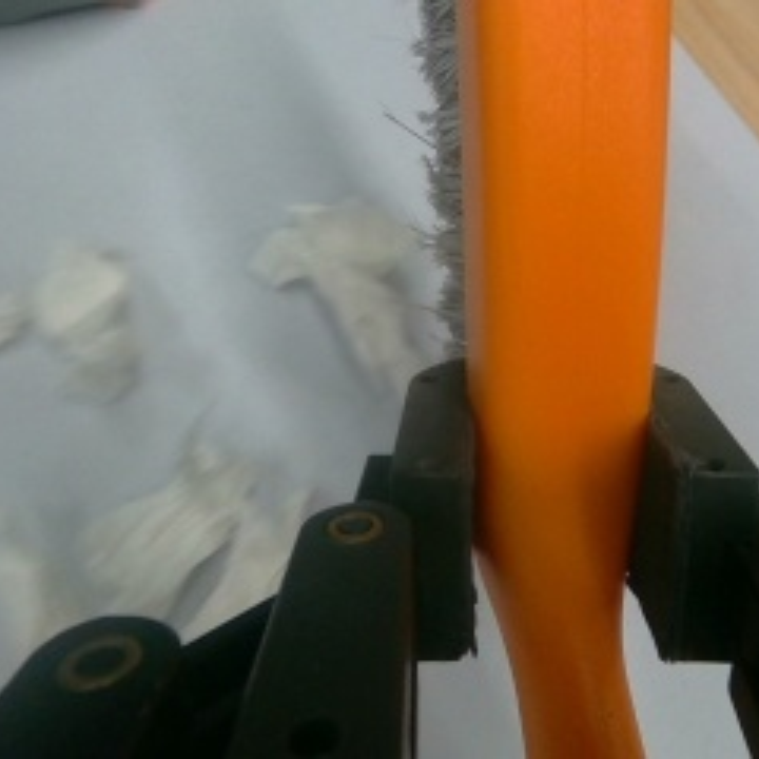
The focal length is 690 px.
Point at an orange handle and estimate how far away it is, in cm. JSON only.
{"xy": [564, 58], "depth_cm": 7.3}
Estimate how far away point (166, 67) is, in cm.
20.8
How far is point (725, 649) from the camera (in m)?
0.079
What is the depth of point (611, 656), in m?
0.094
